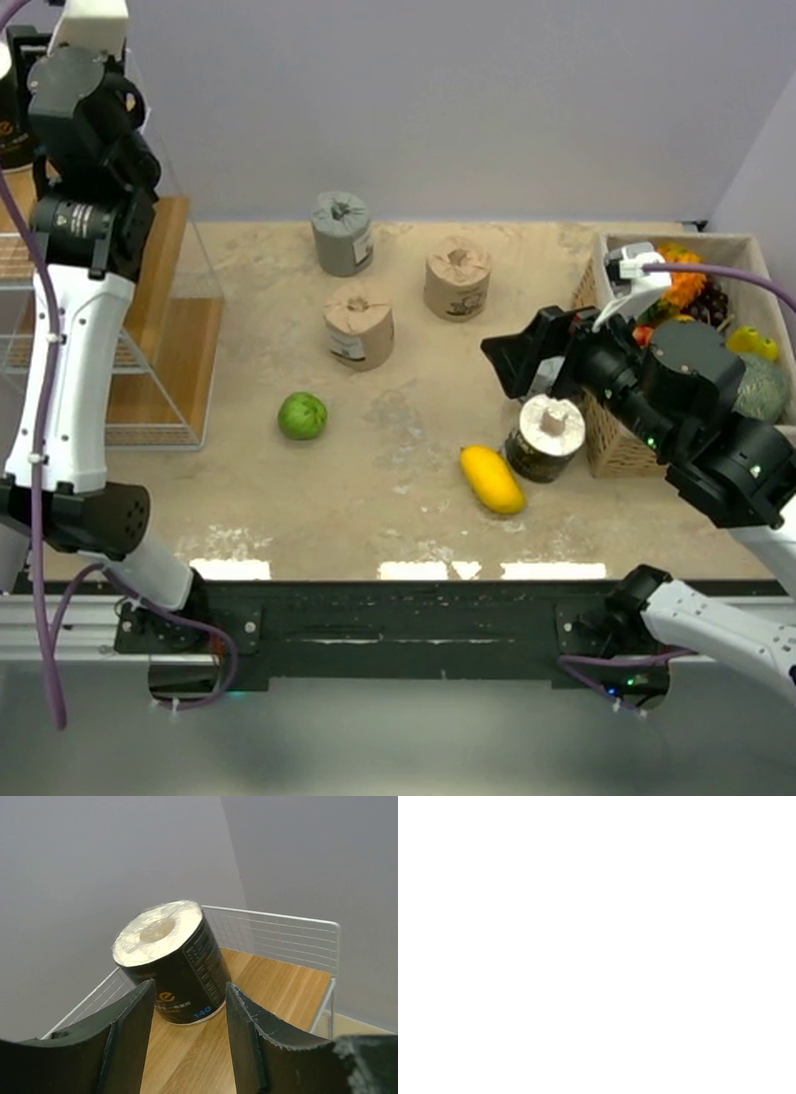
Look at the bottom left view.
How far ahead of your fingertips is the black-wrapped paper towel roll at pixel (171, 964), counting only the way the gripper faces (inches)? No need to be exact. Digits only.
2

Horizontal alignment with the black-wrapped paper towel roll at pixel (171, 964) requires moving which way, left or right?
left

